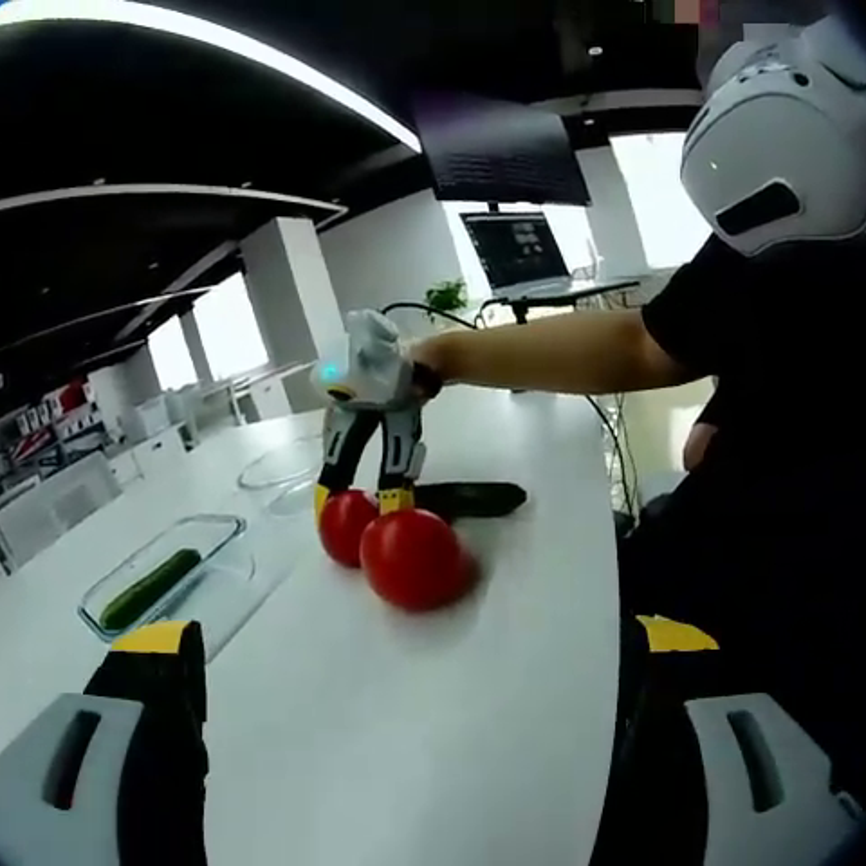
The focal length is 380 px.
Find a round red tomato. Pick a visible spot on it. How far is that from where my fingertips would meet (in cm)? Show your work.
Where the fingertips would meet: at (406, 585), depth ~ 12.4 cm
Round red tomato: at (345, 525), depth ~ 31.4 cm
Forward = object depth - fingertip depth = 31.4 - 12.4 = 19.0 cm
Right of the fingertips ~ -5.5 cm
Down from the fingertips ~ 2.4 cm
Distance = sqrt(forward**2 + right**2 + down**2) = sqrt(19.0**2 + (-5.5)**2 + 2.4**2) = 19.9 cm
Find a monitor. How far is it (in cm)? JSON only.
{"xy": [516, 248], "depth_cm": 91.2}
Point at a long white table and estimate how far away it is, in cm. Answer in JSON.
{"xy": [473, 704], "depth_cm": 17.0}
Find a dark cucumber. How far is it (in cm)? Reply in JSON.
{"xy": [469, 500], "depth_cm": 34.5}
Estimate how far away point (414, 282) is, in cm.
475.2
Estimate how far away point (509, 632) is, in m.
0.214
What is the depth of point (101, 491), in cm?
84.9
